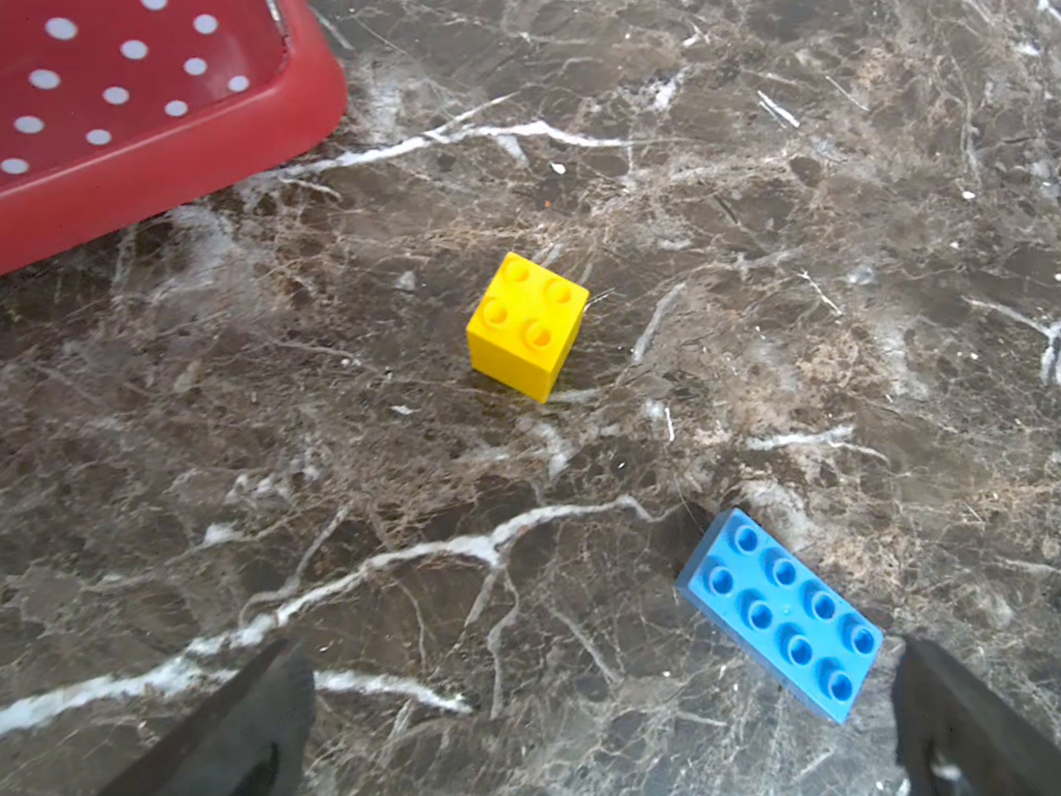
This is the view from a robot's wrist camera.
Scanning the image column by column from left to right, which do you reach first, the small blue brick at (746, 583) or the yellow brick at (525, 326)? the yellow brick
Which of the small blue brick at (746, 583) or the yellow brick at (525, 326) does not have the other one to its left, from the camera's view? the yellow brick
